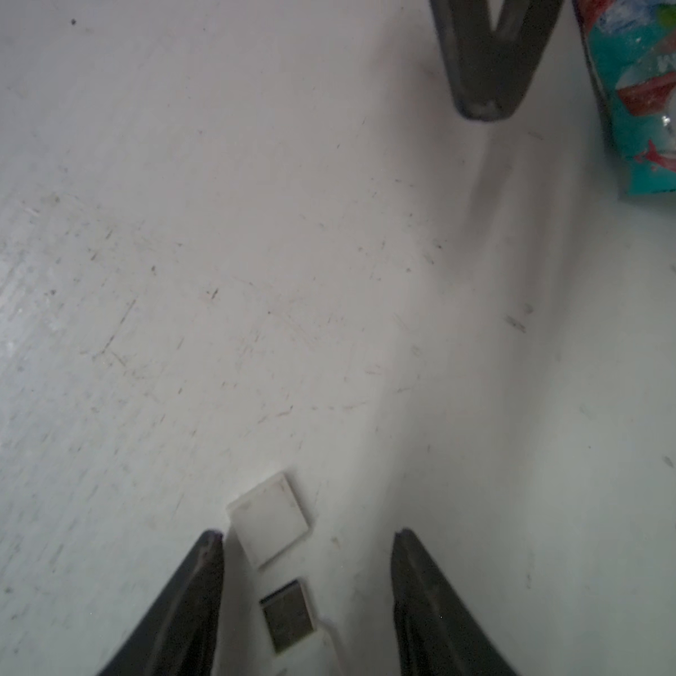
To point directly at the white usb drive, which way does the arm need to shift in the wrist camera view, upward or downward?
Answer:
down
